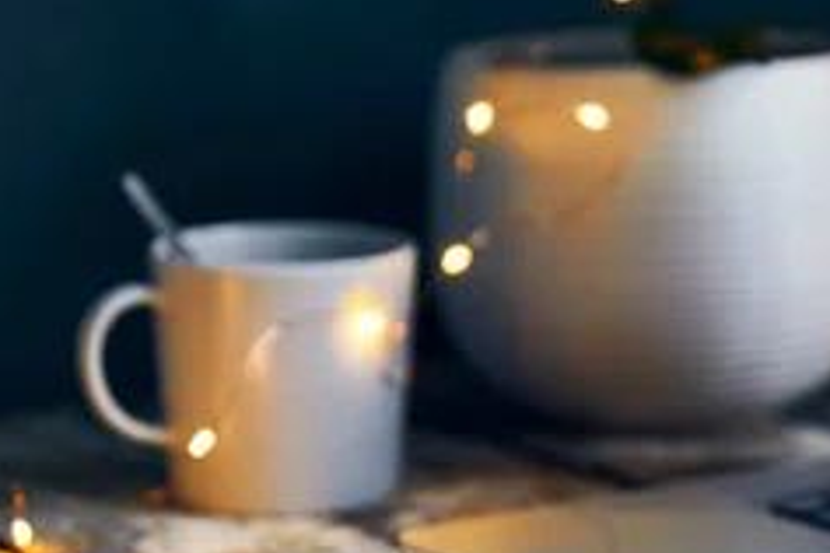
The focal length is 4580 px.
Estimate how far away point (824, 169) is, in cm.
160.5
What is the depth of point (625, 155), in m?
1.572
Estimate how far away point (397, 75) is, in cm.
173.6
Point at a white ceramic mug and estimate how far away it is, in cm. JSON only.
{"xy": [271, 365], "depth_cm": 151.8}
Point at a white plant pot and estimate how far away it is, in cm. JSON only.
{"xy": [656, 225], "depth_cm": 157.8}
